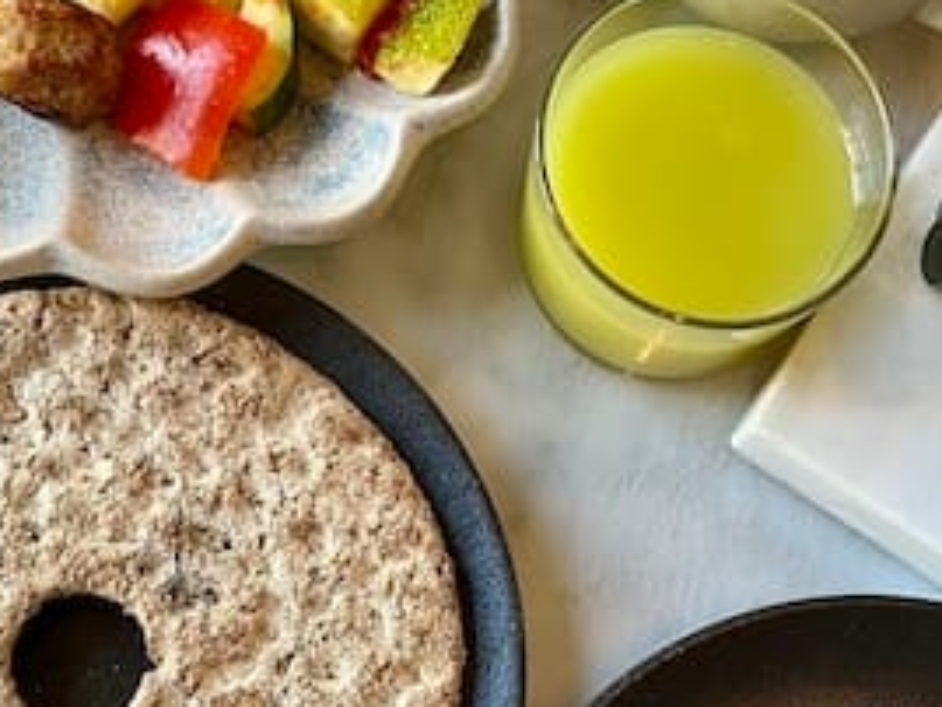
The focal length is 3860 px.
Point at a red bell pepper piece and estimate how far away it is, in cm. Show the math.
Pixel: (183, 78)
Opposite edges: (166, 162), (201, 1)
Apparent size = √((201 - 166)² + (162 - 1)²) = 165 px
Physical size ≈ 3.4 cm
Depth = focal length × physical size / apparent size = 3860 × 3.4 / 165 = 79.5 cm
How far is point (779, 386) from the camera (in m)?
0.836
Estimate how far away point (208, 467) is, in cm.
82.1
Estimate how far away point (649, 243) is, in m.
0.821
